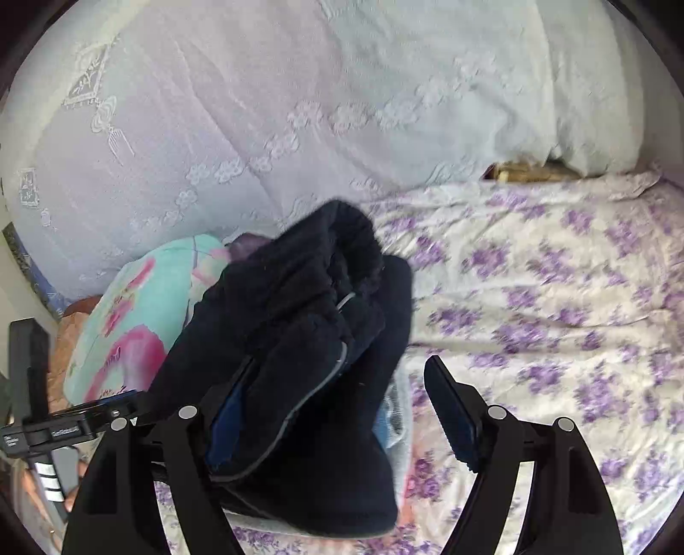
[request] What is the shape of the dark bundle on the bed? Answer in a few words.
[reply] An irregular, lumpy heap
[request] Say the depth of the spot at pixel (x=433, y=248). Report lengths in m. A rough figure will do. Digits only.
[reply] 0.31
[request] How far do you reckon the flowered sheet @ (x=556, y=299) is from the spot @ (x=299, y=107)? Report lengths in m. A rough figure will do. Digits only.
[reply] 0.40
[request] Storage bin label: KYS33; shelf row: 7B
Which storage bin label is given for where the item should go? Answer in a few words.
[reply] Bin KYS33
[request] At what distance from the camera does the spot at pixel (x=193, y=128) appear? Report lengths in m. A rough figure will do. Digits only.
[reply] 0.30
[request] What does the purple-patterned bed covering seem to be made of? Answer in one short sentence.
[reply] It seems to be made of thin woven fabric.
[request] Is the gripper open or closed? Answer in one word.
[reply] Open
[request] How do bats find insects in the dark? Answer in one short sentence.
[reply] Many bats make high-pitched calls and listen for the echoes.
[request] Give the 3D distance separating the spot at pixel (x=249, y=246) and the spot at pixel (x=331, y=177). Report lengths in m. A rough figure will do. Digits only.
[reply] 0.22
